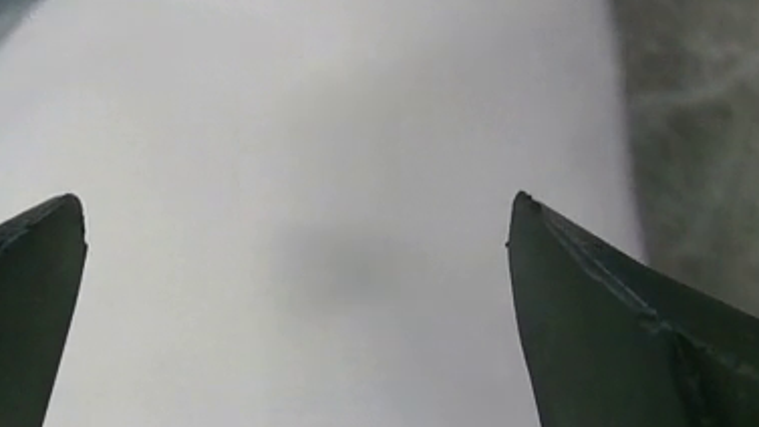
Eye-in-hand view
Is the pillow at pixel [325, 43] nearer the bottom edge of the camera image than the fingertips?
No.
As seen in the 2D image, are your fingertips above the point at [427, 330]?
Yes.
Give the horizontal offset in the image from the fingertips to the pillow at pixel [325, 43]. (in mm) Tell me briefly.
Measured left/right from the fingertips, the pillow at pixel [325, 43] sits 6mm to the right.
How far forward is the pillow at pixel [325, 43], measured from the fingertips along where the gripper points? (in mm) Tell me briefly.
Looking down the gripper's axis, the fingertips are behind the pillow at pixel [325, 43] by 75mm.
